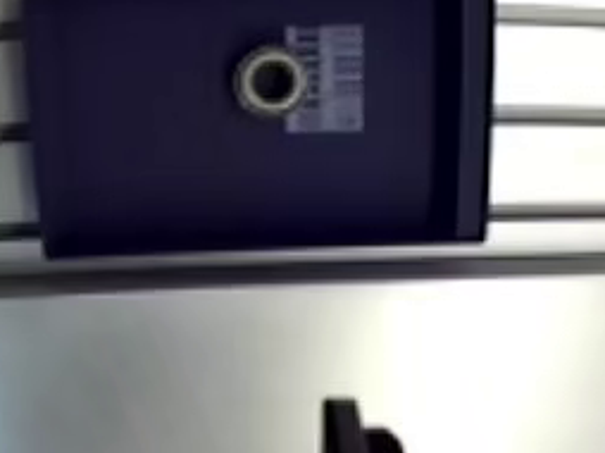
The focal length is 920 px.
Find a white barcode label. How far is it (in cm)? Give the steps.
Pixel: (327, 46)
Edges: (325, 27), (325, 132)
Size in pixels = 132 - 27 = 105 px
Real size ≈ 5.0 cm
Depth = focal length × real size / size in pixels = 920 × 5.0 / 105 = 43.8 cm
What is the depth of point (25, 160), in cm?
43.2
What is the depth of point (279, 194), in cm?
43.7
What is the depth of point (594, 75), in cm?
42.3
